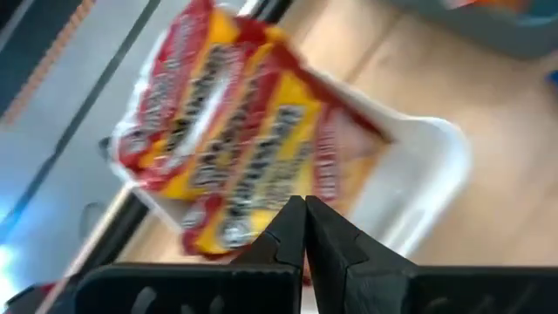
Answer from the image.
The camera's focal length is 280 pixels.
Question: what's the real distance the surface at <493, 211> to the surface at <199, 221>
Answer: approx. 19.4 cm

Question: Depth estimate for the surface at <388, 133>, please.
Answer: approx. 19.7 cm

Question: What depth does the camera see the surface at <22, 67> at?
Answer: approx. 176.5 cm

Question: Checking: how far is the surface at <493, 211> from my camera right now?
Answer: approx. 19.1 cm

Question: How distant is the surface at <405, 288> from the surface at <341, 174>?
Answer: approx. 14.3 cm

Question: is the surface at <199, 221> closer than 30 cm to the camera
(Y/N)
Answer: Y

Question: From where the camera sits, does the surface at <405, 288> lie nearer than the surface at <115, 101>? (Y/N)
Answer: Y

